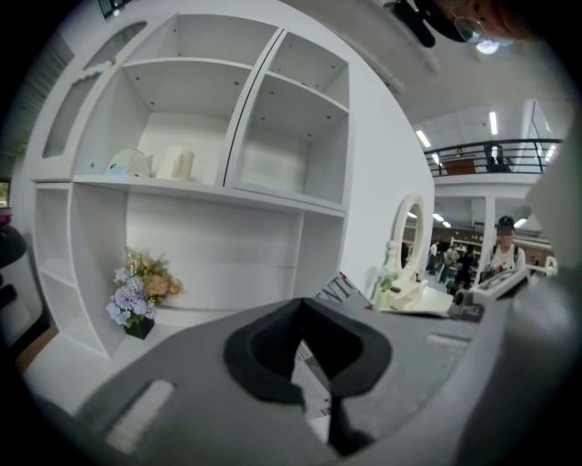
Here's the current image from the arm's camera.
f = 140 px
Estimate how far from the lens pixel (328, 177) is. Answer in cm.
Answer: 43.8
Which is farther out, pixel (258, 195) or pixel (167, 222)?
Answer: pixel (167, 222)
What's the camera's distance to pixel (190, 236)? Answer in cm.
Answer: 38.1
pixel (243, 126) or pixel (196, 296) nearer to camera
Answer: pixel (243, 126)
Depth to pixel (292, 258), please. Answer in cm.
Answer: 55.4
